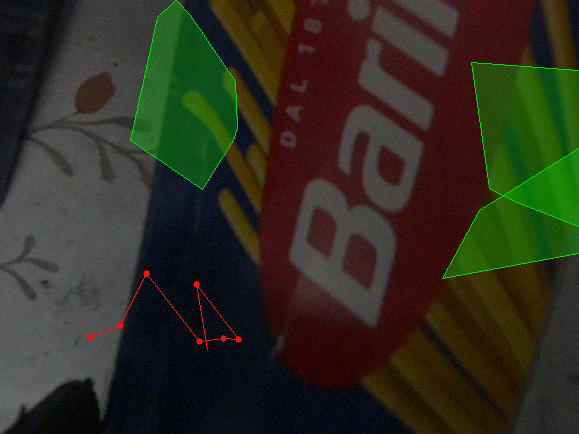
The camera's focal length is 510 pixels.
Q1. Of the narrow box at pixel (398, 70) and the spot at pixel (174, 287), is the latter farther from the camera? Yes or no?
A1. Yes.

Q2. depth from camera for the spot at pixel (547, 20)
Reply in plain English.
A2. The spot at pixel (547, 20) sits 6.2 centimetres from the camera.

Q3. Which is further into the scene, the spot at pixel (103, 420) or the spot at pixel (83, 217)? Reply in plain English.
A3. When the spot at pixel (103, 420) and the spot at pixel (83, 217) are compared by camera distance, the farther is the spot at pixel (83, 217).

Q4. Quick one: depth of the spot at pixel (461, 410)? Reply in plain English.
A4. The spot at pixel (461, 410) lies at roughly 7.6 centimetres from the camera.

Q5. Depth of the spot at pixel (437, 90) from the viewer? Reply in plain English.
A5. Relative to the camera, the spot at pixel (437, 90) sits at a depth of 6.6 centimetres.

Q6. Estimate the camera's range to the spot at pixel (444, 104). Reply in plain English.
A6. The range from the camera to the spot at pixel (444, 104) is 6.6 centimetres.

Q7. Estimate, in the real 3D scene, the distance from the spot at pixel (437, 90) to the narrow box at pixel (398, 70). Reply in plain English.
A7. The narrow box at pixel (398, 70) lies at a distance from the spot at pixel (437, 90) of about 0.6 centimetres.

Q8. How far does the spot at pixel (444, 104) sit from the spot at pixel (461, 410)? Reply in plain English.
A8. The vector from the spot at pixel (461, 410) to the spot at pixel (444, 104) has a length of 4.1 centimetres.

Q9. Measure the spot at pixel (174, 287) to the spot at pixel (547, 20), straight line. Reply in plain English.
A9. A straight line from the spot at pixel (174, 287) to the spot at pixel (547, 20) would be 6.8 centimetres long.

